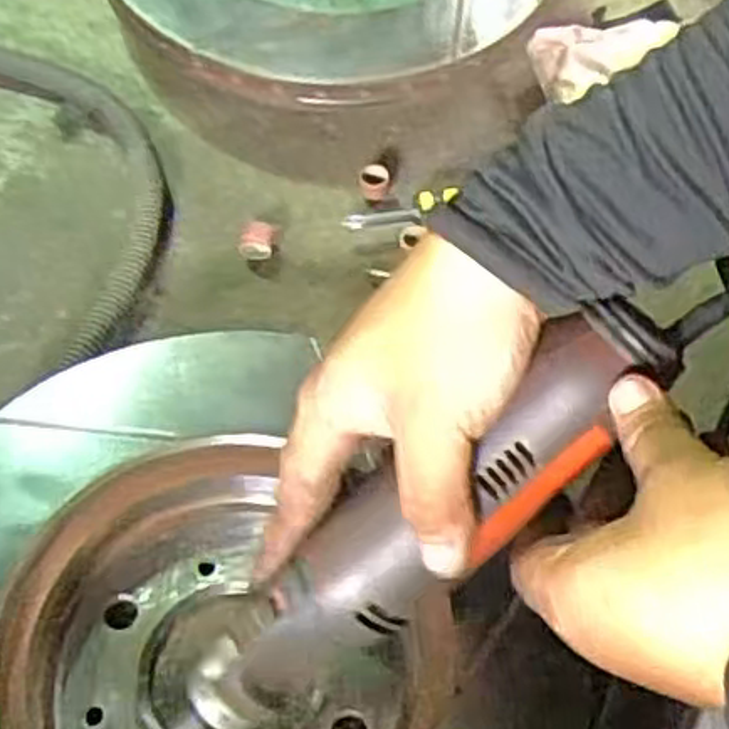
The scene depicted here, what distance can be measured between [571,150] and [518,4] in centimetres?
27.0

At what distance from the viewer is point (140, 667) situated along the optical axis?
41.1 centimetres

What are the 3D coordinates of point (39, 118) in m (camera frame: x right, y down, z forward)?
(-0.169, -0.129, 0.561)

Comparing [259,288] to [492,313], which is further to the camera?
[259,288]

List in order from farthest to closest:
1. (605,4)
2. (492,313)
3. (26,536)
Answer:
(605,4)
(26,536)
(492,313)

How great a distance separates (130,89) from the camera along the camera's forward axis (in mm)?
570

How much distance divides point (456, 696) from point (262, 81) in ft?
1.04

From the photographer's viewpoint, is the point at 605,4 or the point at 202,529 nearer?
the point at 202,529

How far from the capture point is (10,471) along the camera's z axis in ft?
1.34

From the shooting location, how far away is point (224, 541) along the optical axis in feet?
1.43

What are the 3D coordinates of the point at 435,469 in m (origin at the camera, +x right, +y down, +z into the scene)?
(0.022, 0.032, 0.315)

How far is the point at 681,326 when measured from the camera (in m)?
0.35

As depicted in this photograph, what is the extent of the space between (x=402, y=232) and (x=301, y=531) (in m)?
0.21

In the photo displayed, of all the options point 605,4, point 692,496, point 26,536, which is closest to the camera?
point 692,496

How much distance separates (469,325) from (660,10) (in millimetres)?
375

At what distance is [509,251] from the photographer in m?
0.32

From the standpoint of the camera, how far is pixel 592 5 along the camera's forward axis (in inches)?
23.86

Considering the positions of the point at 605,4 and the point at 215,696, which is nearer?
the point at 215,696

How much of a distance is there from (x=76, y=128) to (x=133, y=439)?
21.4 cm

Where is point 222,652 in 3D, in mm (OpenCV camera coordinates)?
(-47, 96, 354)

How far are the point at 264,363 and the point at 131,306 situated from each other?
0.327ft

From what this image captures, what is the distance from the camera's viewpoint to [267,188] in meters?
0.54

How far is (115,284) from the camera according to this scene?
0.51 metres
